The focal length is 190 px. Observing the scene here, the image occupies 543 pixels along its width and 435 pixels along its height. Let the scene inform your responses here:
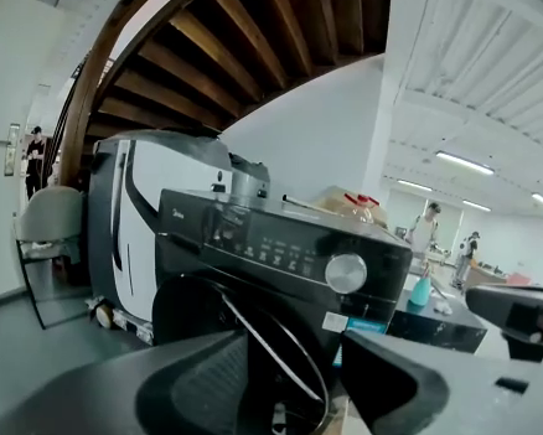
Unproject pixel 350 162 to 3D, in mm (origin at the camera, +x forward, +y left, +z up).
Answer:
(1624, -718, 524)

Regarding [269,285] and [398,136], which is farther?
[398,136]

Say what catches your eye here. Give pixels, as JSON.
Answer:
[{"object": "door", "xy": [267, 357]}]

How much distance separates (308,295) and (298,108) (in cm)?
187.8

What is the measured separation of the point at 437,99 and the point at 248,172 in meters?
2.509

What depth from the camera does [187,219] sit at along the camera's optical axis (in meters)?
0.415

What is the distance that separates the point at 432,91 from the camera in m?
1.601

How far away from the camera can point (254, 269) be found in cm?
33.6

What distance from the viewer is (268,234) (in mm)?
324

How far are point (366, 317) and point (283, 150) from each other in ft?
5.786

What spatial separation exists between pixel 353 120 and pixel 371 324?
180.9cm

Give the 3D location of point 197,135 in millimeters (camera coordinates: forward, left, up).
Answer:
(805, 333, 368)

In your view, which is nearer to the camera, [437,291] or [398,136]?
[437,291]

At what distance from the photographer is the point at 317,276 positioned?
289 mm

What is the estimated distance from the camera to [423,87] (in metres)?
1.631

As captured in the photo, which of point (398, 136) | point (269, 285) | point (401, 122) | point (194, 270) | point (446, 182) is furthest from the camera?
point (446, 182)

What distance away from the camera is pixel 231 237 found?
0.357 m

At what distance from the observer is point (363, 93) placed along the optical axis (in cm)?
149.8
